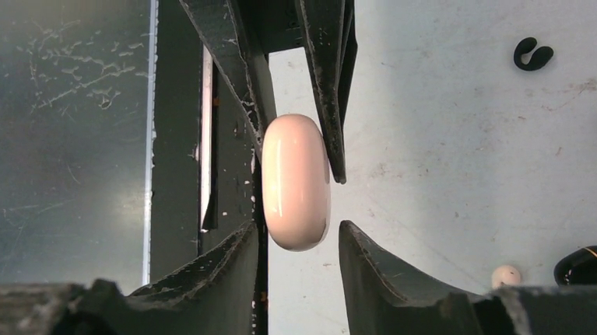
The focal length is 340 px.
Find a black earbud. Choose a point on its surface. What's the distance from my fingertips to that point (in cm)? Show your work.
Where the fingertips would meet: pixel (296, 227), depth ≈ 14.9 cm
Black earbud: pixel (532, 53), depth ≈ 26.2 cm
Ahead = object depth − fingertip depth = 26.2 − 14.9 = 11.3 cm
Right of the fingertips ≈ 18.6 cm
Down from the fingertips ≈ -12.4 cm
Distance = √(ahead² + right² + down²) = √(11.3² + 18.6² + (-12.4)²) = 25.0 cm
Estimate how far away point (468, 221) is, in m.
0.27
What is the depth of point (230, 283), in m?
0.09
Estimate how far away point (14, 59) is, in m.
0.44
